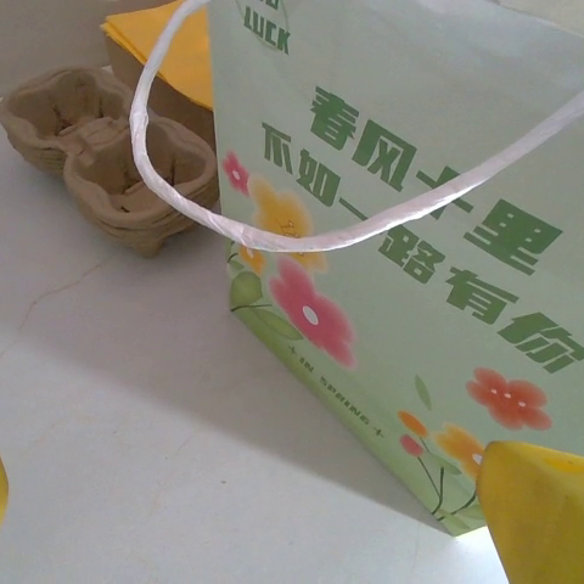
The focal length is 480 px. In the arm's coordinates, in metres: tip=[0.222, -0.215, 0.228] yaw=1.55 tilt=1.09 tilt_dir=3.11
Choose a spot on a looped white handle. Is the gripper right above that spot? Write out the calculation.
Looped white handle: at (207, 219)
Going straight down, the gripper lands at: (235, 582)
Error right in the image ≈ -0.007 m
Error up in the image ≈ 0.047 m
Image right, in the arm's axes = (cos(yaw), sin(yaw)) = (cos(1.55), sin(1.55)) = (0.021, 1.000)
Image up, in the arm's axes = (-sin(yaw), cos(yaw)) = (-1.000, 0.021)
Move = error right × image right + error up × image up = -0.007 × (0.021, 1.000) + 0.047 × (-1.000, 0.021) = (-0.047, -0.006) m
Goal = tip + move = (0.222, -0.215) + (-0.047, -0.006) = (0.175, -0.221) m
Length of the move = √((-0.047)² + (-0.006)²) = 0.047 m
Lined up (within 0.02 m)? 0.047 ≥ 0.02, so no
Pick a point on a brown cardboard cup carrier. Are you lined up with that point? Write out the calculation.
Brown cardboard cup carrier: at (116, 158)
Going straight down, the gripper lands at: (235, 582)
Error right in the image ≈ -0.095 m
Error up in the image ≈ 0.289 m
Image right, in the arm's axes = (cos(yaw), sin(yaw)) = (cos(1.55), sin(1.55)) = (0.021, 1.000)
Image up, in the arm's axes = (-sin(yaw), cos(yaw)) = (-1.000, 0.021)
Move = error right × image right + error up × image up = -0.095 × (0.021, 1.000) + 0.289 × (-1.000, 0.021) = (-0.291, -0.089) m
Goal = tip + move = (0.222, -0.215) + (-0.291, -0.089) = (-0.069, -0.304) m
Length of the move = √((-0.291)² + (-0.089)²) = 0.304 m
Lined up (within 0.02 m)? 0.304 ≥ 0.02, so no
